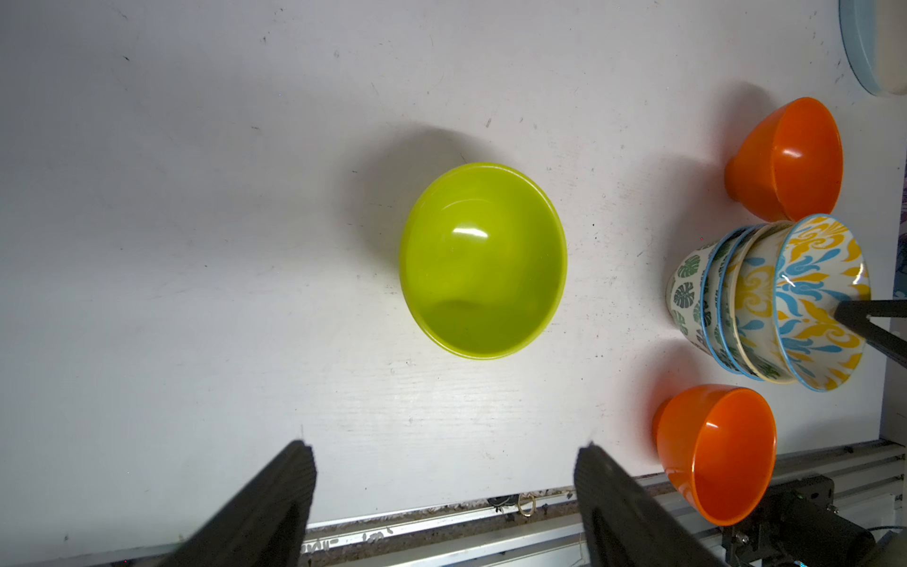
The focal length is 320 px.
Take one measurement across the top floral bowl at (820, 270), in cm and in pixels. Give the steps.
True size ≈ 12.8 cm
Opposite edges: (822, 214), (822, 390)
Apparent size = 390 - 214 = 176 px
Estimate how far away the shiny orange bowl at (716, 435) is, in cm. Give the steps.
True size ≈ 10.6 cm
Opposite edges: (662, 465), (775, 443)
Apparent size = √((775 - 662)² + (465 - 443)²) = 115 px
Distance from the camera = focal length × true size / apparent size = 320 × 10.6 / 115 = 29.5 cm
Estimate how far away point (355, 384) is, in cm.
22.6
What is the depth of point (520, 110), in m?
0.259
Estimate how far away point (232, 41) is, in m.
0.196
